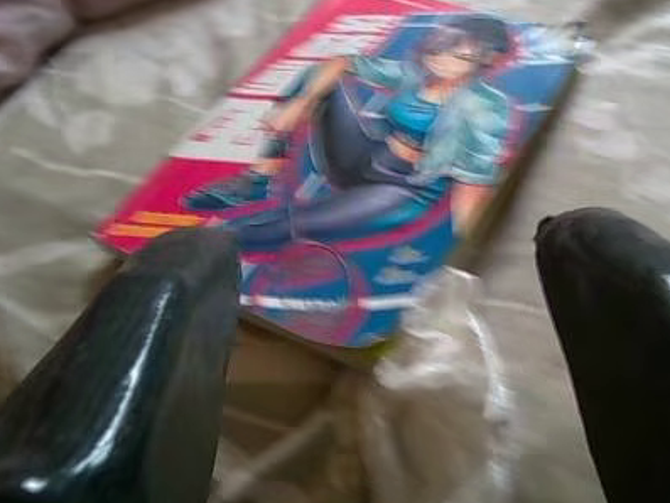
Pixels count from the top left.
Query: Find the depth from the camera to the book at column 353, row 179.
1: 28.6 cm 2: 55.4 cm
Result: 1: 28.6 cm
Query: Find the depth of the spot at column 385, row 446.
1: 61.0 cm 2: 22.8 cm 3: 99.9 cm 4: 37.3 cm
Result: 2: 22.8 cm
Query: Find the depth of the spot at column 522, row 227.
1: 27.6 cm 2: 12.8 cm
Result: 1: 27.6 cm
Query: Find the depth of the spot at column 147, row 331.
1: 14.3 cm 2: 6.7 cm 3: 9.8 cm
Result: 2: 6.7 cm
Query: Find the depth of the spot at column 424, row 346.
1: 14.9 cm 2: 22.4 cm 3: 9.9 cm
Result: 2: 22.4 cm
